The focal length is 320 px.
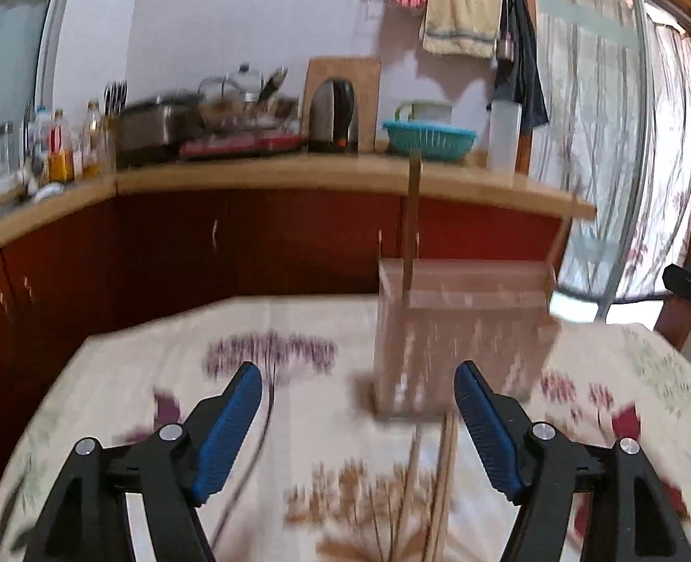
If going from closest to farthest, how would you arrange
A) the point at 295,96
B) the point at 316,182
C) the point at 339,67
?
the point at 316,182 → the point at 339,67 → the point at 295,96

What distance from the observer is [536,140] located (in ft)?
3.622

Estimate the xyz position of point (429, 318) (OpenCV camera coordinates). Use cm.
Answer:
(6.2, 2.7, 23.2)

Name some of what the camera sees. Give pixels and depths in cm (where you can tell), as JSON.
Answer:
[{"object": "wooden utensil", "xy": [410, 219]}, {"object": "flowered tablecloth", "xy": [307, 345], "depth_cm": 40.8}, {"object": "pale perforated utensil holder", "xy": [464, 335], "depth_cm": 24.1}]

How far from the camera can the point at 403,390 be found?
27.0 cm

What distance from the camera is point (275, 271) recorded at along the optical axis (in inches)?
27.48

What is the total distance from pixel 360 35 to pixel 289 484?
1237mm

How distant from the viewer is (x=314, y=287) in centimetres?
70.0

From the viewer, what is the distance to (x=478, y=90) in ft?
3.018

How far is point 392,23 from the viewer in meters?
0.862

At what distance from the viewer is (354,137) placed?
0.854 meters

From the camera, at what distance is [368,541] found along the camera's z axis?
18.3cm

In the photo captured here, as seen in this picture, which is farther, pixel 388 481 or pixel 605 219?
pixel 605 219

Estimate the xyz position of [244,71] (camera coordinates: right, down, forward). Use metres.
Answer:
(-0.286, -0.581, 0.728)

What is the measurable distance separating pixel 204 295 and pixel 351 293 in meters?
0.374

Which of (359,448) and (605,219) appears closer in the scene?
(359,448)

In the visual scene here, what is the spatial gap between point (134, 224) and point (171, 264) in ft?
0.508

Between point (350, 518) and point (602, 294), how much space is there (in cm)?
170.5
